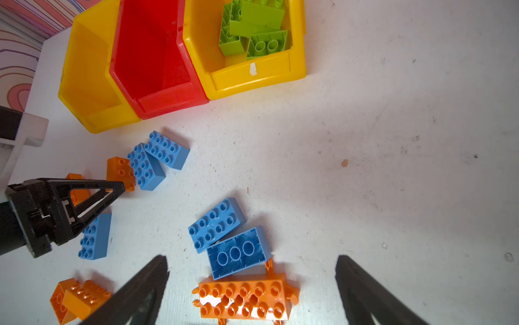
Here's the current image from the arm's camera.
If the pronged orange lego at pixel (119, 172) were packed so it is in the same image column as the green brick at pixel (267, 43), would that mean pushing it right? Answer: yes
Which is nearer to bumping into the top border of the picture: the green brick at pixel (267, 43) or the pronged orange lego at pixel (119, 172)? Answer: the green brick
After spinning the image a half circle, would the red bin at pixel (152, 69) lie right or left of centre? Answer: right
In standard image pixel coordinates, would the check x(the pronged orange lego at pixel (119, 172)) > x(the green brick at pixel (267, 43)) pass? Answer: no
If the end yellow bin at pixel (90, 95) were dragged vertically to the bottom of the photo, would the bottom-right quarter contain it? Answer: no
